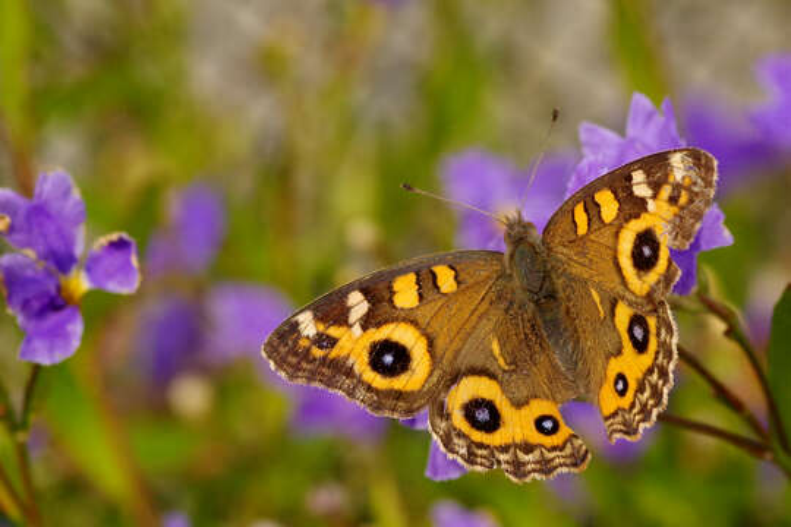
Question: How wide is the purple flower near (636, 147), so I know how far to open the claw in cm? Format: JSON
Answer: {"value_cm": 1.6}

